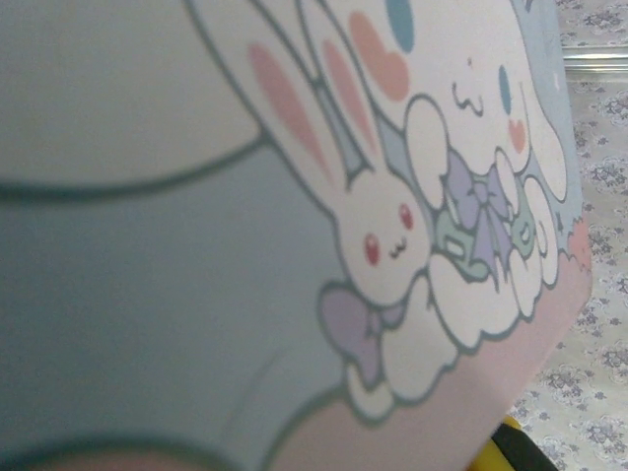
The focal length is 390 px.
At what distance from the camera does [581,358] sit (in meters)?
0.60

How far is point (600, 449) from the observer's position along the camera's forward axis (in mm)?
568

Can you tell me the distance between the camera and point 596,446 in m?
0.57

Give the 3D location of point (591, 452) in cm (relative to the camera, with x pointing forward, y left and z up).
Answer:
(57.2, -41.8, -32.8)

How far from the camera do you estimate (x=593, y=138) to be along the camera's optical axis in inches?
25.33

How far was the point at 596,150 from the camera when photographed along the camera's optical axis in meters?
0.64

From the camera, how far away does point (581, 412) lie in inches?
23.04

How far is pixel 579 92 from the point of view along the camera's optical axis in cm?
66.5

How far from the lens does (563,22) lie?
23.64 inches

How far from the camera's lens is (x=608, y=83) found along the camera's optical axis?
2.121 ft

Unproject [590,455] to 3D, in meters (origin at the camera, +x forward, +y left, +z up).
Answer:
(0.572, -0.416, -0.332)
